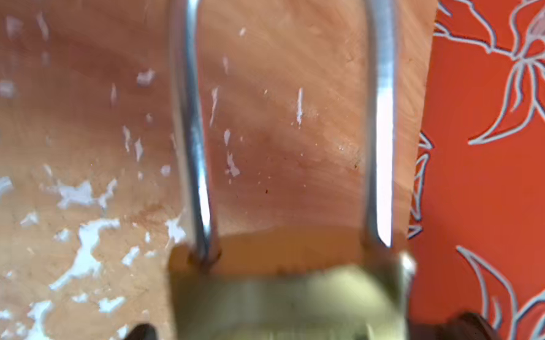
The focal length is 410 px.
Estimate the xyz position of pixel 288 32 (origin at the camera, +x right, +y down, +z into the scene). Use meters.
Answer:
(0.013, -0.101, 0.312)

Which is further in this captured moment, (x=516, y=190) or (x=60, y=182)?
(x=516, y=190)

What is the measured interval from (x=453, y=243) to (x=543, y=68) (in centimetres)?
30.5

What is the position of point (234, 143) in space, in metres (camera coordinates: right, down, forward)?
(-0.025, -0.019, 0.280)

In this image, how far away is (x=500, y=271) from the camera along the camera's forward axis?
2.116 feet

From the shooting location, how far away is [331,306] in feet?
0.323

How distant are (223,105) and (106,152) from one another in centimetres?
8.3

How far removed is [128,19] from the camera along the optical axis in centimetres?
20.0

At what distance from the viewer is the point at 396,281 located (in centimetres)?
9.8

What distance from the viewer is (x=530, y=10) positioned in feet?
2.134

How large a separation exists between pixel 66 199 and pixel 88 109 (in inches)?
1.51

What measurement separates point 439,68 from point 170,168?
0.633 meters

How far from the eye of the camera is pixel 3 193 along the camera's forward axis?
17.1cm

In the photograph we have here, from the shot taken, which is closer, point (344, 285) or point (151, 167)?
point (344, 285)

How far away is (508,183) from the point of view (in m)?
0.649

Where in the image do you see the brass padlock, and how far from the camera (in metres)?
(290, 326), 0.101 metres

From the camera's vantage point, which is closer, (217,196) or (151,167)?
(151,167)

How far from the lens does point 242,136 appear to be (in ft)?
0.936
